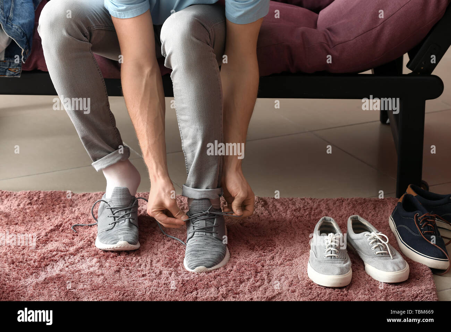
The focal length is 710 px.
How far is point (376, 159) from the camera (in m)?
2.406
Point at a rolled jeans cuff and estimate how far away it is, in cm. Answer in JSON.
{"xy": [201, 193], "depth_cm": 179.3}
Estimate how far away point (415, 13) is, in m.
1.926
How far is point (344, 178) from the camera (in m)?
2.269
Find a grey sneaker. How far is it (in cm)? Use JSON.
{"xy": [205, 237], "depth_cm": 179.5}
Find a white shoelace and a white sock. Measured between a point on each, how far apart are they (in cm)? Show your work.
White shoelace: pixel (380, 243), depth ~ 173.6 cm
White sock: pixel (121, 177), depth ~ 190.1 cm
Gap across the image ~ 67.1 cm
Depth gap = 190.1 - 173.6 = 16.5 cm
Total distance = sqrt(gap across the image**2 + depth gap**2) = sqrt(67.1**2 + 16.5**2) = 69.1 cm
